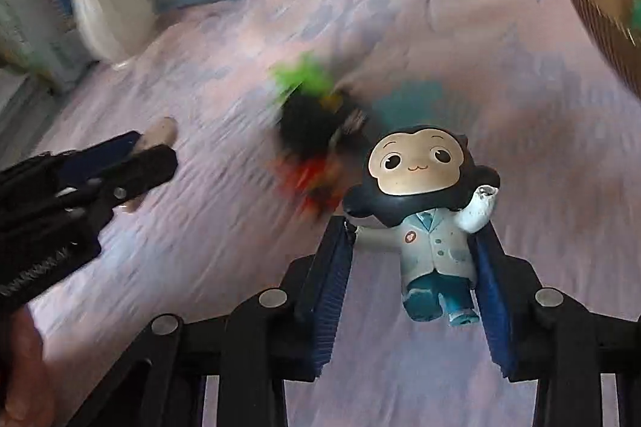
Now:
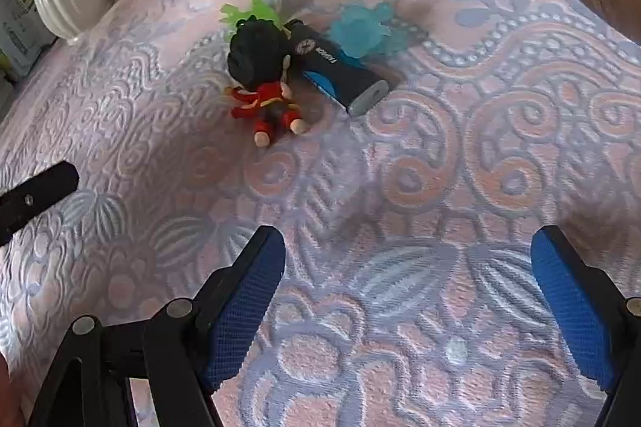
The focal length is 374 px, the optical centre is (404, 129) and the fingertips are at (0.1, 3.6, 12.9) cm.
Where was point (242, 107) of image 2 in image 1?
[289, 180]
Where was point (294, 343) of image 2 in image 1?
[329, 414]
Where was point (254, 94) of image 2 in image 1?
[301, 168]
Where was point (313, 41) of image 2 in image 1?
[362, 114]
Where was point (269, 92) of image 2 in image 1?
[317, 169]
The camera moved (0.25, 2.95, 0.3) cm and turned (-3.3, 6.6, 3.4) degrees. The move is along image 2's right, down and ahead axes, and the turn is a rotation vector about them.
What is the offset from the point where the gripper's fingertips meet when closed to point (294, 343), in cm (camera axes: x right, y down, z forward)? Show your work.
Same point in image 1: (329, 414)
Lens distortion: too large to triangulate
Depth ≈ 10.6 cm
Right of the camera ≈ -3.6 cm
Down from the camera ≈ 7.2 cm
From the fingertips = (right, down, depth) - fingertips = (-3.6, 7.2, 10.6) - (0.1, 3.6, 12.9) = (-3.7, 3.6, -2.3) cm
Between the fingers? no
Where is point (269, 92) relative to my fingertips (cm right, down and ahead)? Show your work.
Same point in image 1: (317, 169)
Lens distortion: small
Corrected for the turn = (317, 169) rotated by (3.3, -6.6, -3.4) degrees = (273, 155)
Disparity in y = 155 - 92 = 63 px
Pixels from centre = 155 - 129 = 26 px
Depth = (focal length · move down - pixels from centre · move ahead) / disparity = (374 · 2.95 - 26 · 0.3) / 63 = (1103.3 - 7.8) / 63 = 1095.5 / 63 = 17.4 cm
Right of the camera ≈ -6.5 cm
Down from the camera ≈ -1.8 cm
From the fingertips = (right, down, depth) - fingertips = (-6.5, -1.8, 17.4) - (0.1, 3.6, 12.9) = (-6.6, -5.4, 4.5) cm
Between the fingers? no
